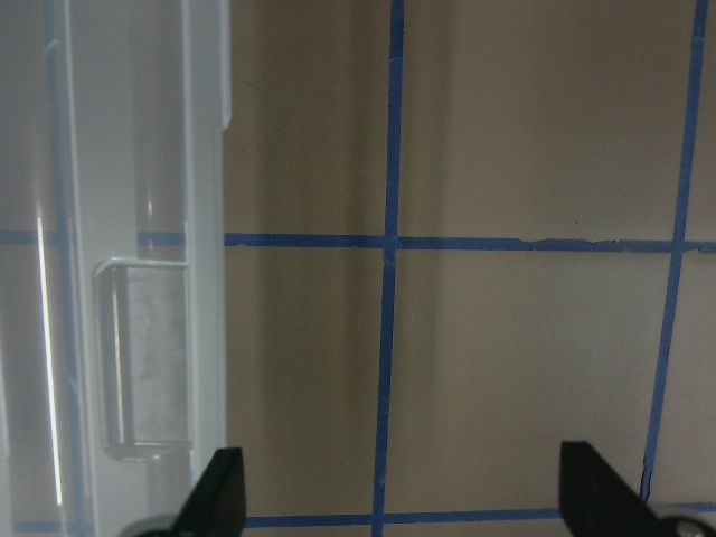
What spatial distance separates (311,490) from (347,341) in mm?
134

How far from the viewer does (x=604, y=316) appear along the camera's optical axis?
1.417 ft

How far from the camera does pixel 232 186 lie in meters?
0.388

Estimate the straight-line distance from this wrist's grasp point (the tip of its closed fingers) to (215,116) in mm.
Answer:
135

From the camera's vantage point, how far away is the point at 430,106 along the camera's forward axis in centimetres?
39.0

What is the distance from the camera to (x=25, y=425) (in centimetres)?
40.7

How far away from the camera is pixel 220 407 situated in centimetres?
21.3

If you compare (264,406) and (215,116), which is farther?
(264,406)

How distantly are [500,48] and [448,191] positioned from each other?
0.111 metres

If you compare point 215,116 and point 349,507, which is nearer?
point 215,116

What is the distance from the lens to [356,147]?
15.37 inches

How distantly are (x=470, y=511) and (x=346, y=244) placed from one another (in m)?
0.261

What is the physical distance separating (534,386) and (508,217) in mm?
145

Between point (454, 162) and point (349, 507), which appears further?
point (349, 507)

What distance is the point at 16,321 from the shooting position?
0.392 metres

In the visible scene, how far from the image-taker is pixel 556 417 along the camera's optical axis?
445 millimetres

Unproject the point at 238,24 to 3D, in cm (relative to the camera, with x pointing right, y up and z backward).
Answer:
(-8.6, 17.3, -36.8)

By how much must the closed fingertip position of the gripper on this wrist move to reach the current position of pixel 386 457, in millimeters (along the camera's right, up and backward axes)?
(10, -101, -279)

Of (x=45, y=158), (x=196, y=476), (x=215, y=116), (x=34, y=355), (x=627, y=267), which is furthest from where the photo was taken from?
(x=627, y=267)

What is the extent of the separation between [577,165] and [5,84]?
1.392 ft

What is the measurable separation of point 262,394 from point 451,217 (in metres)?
0.206

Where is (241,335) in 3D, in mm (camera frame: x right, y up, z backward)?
(-94, -52, -409)

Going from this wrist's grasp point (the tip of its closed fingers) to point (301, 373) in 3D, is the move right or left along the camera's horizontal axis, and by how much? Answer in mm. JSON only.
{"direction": "left", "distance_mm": 59}

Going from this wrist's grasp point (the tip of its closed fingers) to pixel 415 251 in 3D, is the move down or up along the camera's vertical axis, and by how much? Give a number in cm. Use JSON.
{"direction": "up", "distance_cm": 7.1}

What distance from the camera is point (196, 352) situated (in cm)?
21.0

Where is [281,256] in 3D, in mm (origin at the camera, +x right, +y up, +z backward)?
(-61, 9, -401)

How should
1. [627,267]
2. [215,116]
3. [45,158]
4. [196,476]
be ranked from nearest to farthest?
[215,116] → [196,476] → [45,158] → [627,267]
